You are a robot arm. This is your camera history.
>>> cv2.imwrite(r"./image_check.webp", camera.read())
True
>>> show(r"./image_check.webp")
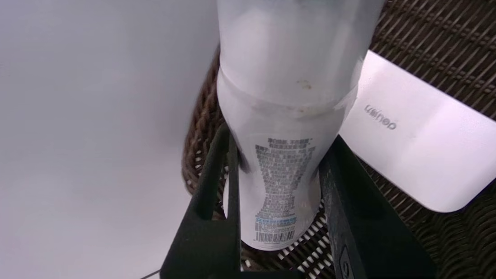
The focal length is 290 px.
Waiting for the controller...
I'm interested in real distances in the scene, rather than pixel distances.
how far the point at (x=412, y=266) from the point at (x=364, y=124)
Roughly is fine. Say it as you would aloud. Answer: Five inches
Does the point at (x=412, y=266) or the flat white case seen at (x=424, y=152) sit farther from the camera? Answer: The flat white case seen at (x=424, y=152)
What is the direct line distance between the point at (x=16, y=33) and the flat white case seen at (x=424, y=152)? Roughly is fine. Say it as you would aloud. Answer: Nine inches
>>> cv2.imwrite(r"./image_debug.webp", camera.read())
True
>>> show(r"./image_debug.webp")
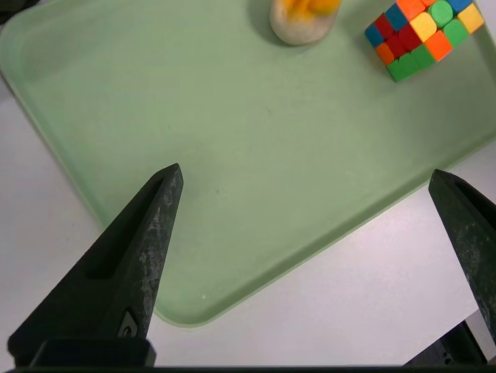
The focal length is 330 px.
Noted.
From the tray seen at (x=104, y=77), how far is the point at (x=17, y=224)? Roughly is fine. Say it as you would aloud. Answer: Five inches
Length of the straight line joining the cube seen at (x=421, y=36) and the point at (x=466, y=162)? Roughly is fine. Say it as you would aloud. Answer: Five inches
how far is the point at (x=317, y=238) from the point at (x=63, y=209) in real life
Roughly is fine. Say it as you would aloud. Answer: Eight inches
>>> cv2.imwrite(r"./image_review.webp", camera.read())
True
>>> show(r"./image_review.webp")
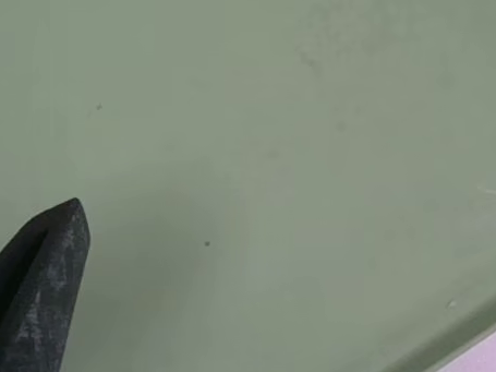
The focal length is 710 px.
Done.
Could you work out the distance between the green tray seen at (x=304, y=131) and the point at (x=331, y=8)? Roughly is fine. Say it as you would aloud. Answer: Two inches
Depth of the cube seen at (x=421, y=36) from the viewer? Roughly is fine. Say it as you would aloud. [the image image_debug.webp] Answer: Nine inches
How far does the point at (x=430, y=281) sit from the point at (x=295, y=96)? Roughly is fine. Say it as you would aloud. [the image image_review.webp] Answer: Three inches
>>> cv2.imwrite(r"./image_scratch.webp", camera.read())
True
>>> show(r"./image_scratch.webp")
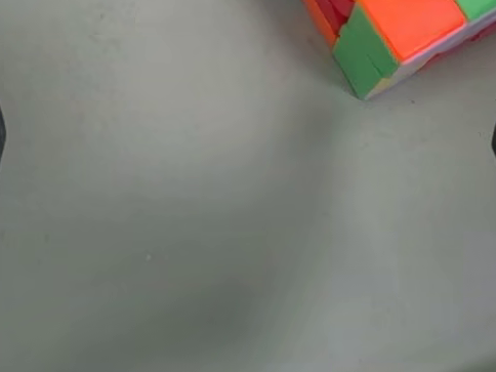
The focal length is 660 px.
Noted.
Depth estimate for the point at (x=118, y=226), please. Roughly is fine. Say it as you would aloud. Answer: Eight inches
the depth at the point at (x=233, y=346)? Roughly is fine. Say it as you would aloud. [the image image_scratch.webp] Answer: Eight inches
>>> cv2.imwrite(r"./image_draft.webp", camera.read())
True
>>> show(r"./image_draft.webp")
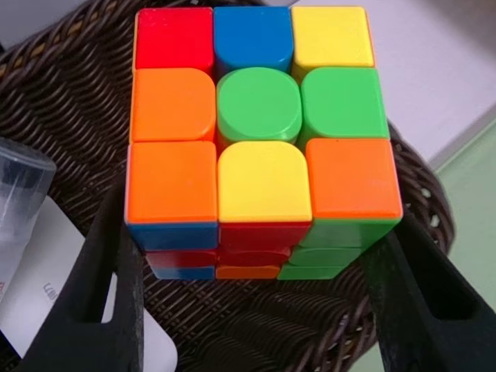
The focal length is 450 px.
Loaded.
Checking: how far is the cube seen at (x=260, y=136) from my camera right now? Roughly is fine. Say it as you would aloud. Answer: Four inches
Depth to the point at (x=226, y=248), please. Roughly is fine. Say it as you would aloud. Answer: Four inches
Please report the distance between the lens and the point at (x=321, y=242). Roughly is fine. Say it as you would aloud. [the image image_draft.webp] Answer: Four inches
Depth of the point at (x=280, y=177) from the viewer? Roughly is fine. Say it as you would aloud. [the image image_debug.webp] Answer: Eleven inches
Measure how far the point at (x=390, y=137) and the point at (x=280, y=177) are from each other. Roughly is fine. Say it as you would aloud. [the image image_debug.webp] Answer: Four inches
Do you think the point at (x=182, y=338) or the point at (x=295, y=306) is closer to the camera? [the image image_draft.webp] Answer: The point at (x=295, y=306)
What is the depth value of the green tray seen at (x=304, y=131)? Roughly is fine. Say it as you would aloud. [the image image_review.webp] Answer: Eleven inches
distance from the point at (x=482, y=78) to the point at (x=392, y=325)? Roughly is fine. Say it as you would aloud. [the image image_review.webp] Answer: Four inches
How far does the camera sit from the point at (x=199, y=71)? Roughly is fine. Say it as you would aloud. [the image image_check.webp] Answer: Eight inches
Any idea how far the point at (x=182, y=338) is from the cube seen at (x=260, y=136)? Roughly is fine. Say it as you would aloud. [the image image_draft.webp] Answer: Seven inches
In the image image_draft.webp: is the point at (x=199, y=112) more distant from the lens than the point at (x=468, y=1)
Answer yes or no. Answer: No
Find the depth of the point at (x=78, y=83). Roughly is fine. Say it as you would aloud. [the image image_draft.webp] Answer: Nine inches
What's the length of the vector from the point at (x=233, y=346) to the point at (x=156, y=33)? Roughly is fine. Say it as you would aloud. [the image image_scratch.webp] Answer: Four inches
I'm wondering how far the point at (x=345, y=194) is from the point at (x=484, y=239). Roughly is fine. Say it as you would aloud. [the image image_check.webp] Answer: Four inches
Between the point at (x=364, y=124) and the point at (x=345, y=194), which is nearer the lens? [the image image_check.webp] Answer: The point at (x=345, y=194)
